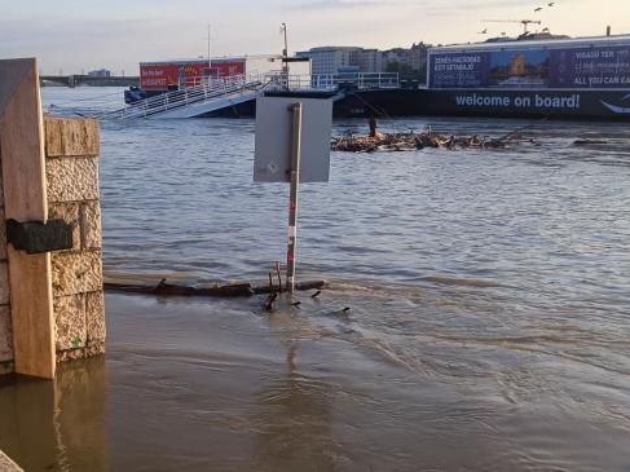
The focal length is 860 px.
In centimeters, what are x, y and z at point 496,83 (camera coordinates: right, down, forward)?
(1286, -1085, 6095)

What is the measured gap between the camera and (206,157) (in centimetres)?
2778

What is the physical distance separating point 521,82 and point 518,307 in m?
54.3

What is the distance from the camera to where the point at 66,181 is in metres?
5.40

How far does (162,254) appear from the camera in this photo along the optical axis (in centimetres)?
1055

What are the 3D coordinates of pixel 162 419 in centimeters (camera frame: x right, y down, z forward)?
(-85, 103, 487)

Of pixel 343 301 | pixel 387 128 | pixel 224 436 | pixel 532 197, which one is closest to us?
pixel 224 436

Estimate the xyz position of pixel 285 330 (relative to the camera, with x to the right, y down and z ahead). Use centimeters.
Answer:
(-24, 75, 690)

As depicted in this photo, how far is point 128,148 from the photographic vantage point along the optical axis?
31.5 m

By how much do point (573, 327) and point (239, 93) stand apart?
168ft

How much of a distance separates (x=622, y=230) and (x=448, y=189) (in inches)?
242

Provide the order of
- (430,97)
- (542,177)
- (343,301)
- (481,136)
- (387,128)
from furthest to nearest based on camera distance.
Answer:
(430,97) > (387,128) > (481,136) > (542,177) > (343,301)

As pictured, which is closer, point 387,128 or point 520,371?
point 520,371

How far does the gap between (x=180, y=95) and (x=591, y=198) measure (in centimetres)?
4689

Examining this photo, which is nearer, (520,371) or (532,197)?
(520,371)

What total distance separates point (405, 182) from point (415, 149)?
1110 centimetres

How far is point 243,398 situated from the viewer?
206 inches

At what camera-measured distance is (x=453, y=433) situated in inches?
187

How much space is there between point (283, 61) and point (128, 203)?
166ft

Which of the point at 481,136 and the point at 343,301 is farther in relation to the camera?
the point at 481,136

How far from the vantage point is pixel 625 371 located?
5896 mm

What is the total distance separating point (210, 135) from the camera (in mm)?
40081

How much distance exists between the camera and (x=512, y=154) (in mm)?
28577
